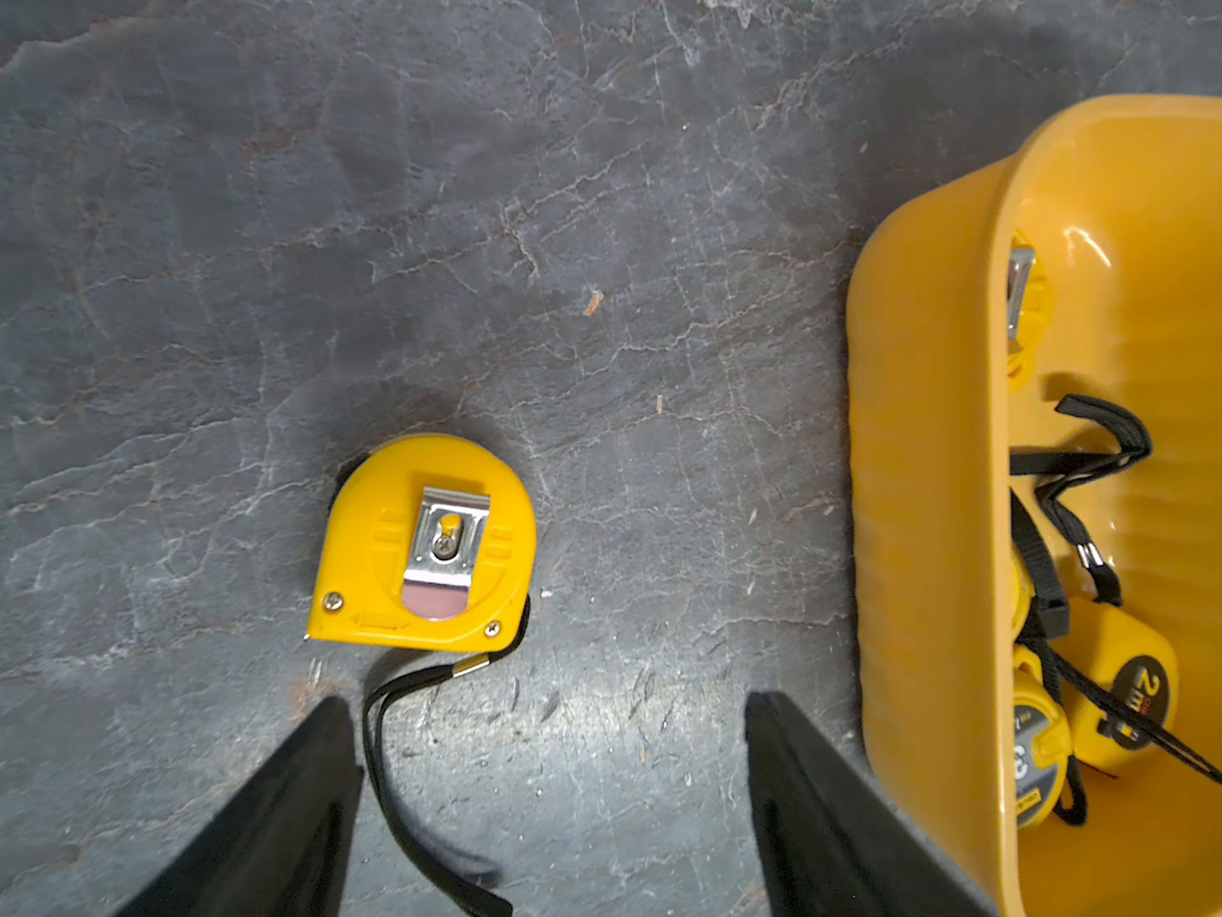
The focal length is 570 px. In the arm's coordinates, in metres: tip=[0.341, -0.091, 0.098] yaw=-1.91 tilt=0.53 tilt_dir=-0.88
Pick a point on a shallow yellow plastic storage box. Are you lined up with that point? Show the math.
Shallow yellow plastic storage box: pixel (1177, 205)
Going straight down, the gripper lands at: (476, 602)
Offset right in the picture ≈ 0.255 m
Offset up in the picture ≈ 0.118 m
Picture right, in the arm's axes = (cos(yaw), sin(yaw)) = (cos(-1.91), sin(-1.91)) = (-0.333, -0.943)
Picture up, in the arm's axes = (-sin(yaw), cos(yaw)) = (0.943, -0.333)
Move = offset right × picture right + offset up × picture up = 0.255 × (-0.333, -0.943) + 0.118 × (0.943, -0.333) = (0.026, -0.280) m
New position = tip + move = (0.341, -0.091) + (0.026, -0.280) = (0.367, -0.371) m
Length of the move = √(0.026² + (-0.280)²) = 0.281 m
Lined up (within 0.02 m)? 0.281 ≥ 0.02, so no
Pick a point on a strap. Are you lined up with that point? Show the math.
Strap: pixel (477, 901)
Going straight down, the gripper lands at: (476, 602)
Offset right in the picture ≈ 0.002 m
Offset up in the picture ≈ -0.092 m
Picture right, in the arm's axes = (cos(yaw), sin(yaw)) = (cos(-1.91), sin(-1.91)) = (-0.333, -0.943)
Picture up, in the arm's axes = (-sin(yaw), cos(yaw)) = (0.943, -0.333)
Move = offset right × picture right + offset up × picture up = 0.002 × (-0.333, -0.943) + (-0.092) × (0.943, -0.333) = (-0.087, 0.029) m
New position = tip + move = (0.341, -0.091) + (-0.087, 0.029) = (0.254, -0.062) m
Length of the move = √((-0.087)² + 0.029²) = 0.092 m
Lined up (within 0.02 m)? 0.092 ≥ 0.02, so no
